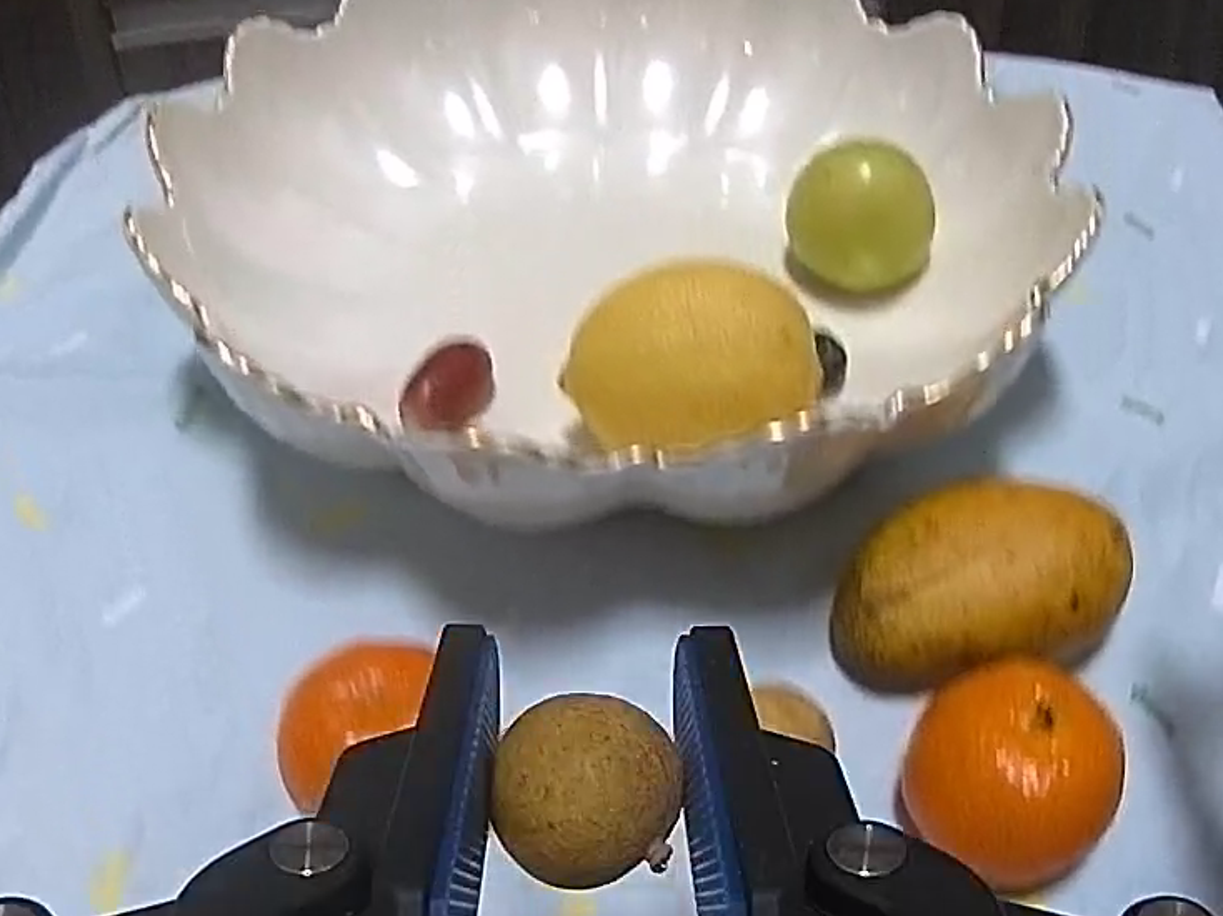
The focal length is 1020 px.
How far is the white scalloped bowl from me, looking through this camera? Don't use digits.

Thirty-six centimetres.

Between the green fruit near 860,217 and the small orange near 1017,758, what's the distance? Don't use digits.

Eighteen centimetres.

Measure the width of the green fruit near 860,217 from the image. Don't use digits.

Five centimetres.

